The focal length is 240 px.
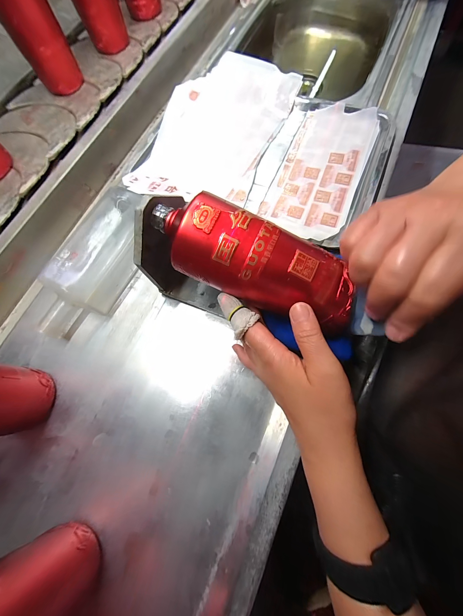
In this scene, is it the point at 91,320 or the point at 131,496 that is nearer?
the point at 131,496

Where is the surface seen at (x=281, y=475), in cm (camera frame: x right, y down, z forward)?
(5.3, 17.9, 25.7)

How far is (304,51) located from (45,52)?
0.543 metres

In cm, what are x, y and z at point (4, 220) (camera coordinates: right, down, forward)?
(-35.4, -13.7, 37.7)

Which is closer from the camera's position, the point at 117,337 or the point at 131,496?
the point at 131,496

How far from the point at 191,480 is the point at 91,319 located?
244 millimetres

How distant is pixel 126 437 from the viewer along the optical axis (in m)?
0.290

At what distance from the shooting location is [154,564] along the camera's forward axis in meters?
0.244

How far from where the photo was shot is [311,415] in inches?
7.42

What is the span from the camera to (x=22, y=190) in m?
0.386

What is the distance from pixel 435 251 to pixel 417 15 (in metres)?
0.736

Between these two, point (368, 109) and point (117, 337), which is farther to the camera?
point (368, 109)

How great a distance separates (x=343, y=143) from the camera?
0.400 meters

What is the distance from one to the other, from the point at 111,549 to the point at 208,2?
3.172 feet

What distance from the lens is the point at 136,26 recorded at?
0.522m

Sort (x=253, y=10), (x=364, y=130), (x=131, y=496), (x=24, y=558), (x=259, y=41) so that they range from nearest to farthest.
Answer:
(x=24, y=558)
(x=131, y=496)
(x=364, y=130)
(x=253, y=10)
(x=259, y=41)

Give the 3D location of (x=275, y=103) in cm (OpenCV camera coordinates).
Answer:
(7.7, -35.8, 42.3)

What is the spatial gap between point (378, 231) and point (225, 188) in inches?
11.50

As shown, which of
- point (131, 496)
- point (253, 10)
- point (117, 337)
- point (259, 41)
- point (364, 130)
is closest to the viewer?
point (131, 496)

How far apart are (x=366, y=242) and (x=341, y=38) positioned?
2.364 ft

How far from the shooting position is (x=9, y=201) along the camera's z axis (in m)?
0.388

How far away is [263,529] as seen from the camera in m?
0.242

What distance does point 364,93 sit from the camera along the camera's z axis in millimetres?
439
